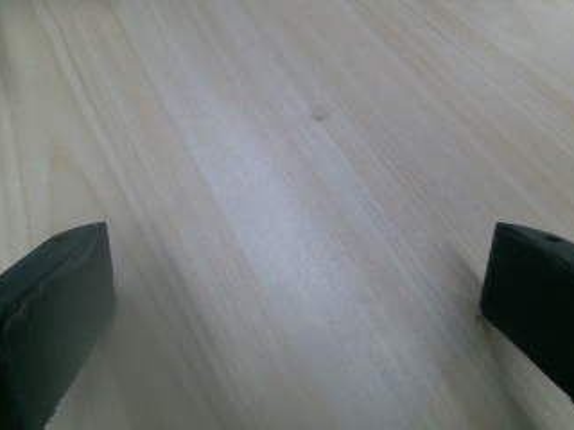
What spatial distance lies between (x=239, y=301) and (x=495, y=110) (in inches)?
4.04

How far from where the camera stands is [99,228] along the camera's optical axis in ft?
0.249

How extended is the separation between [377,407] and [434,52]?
0.119 meters

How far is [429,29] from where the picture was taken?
147mm

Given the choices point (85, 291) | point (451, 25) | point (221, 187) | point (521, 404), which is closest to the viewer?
point (85, 291)

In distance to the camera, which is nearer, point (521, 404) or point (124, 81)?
point (521, 404)

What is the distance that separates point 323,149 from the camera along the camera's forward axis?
0.120 metres

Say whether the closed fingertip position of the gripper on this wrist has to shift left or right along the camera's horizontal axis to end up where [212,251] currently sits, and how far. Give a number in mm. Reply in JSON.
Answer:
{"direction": "left", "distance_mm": 21}

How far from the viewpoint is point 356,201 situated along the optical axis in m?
0.112

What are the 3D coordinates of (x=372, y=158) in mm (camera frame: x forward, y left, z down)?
(119, -25, -17)

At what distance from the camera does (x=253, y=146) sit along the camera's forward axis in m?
0.120

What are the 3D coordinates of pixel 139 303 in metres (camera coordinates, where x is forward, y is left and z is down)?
(0.096, 0.037, 0.022)

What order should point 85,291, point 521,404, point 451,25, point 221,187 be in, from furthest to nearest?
point 451,25 → point 221,187 → point 521,404 → point 85,291

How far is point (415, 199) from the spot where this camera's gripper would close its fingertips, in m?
0.037

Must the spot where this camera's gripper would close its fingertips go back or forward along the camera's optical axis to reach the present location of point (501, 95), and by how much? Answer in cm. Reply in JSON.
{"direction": "forward", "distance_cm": 2.0}

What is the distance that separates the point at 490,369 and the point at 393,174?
5.6cm

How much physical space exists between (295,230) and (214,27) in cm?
8.8

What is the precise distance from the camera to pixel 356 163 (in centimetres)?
11.8

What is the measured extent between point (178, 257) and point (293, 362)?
40mm

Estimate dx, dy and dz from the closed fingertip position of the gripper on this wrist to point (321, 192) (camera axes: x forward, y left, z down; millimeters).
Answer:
(0, -9, -13)

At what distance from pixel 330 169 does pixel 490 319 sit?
0.056m

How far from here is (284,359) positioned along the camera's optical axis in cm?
9.2

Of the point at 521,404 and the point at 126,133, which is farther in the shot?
the point at 126,133

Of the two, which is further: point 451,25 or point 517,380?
point 451,25

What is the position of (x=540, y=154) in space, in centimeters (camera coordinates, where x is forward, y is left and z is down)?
(12.2, -7.7, -1.8)

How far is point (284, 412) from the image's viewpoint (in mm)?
87

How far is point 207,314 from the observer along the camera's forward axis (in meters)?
0.096
